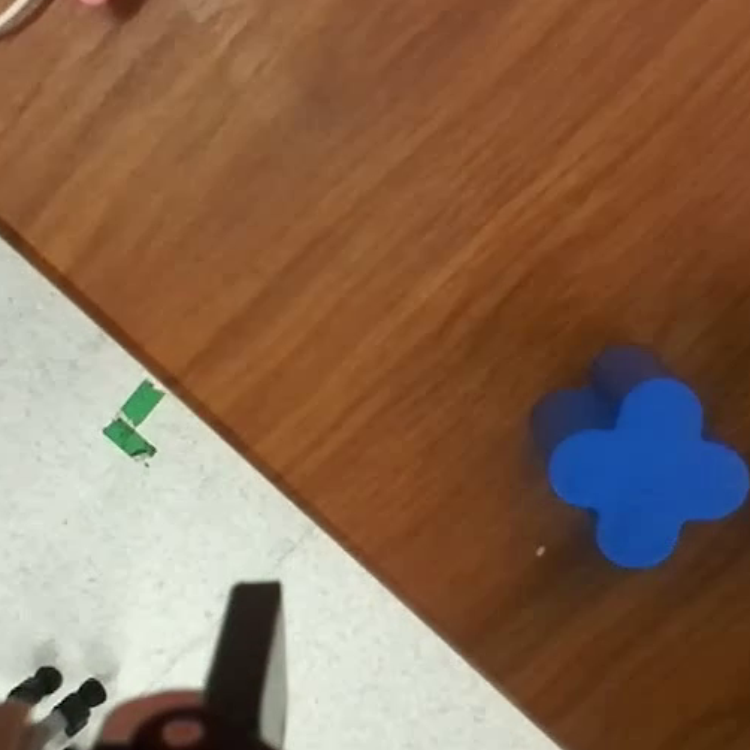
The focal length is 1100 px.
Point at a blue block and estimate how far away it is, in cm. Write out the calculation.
Location: (638, 468)
Endpoints: (569, 503), (701, 407)
Apparent size = √((701 - 569)² + (503 - 407)²) = 163 px
Real size ≈ 3.4 cm
Distance = focal length · real size / apparent size = 1100 · 3.4 / 163 = 22.9 cm
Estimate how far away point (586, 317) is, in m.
0.26
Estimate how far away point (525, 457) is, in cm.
27.6
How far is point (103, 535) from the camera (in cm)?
106.5
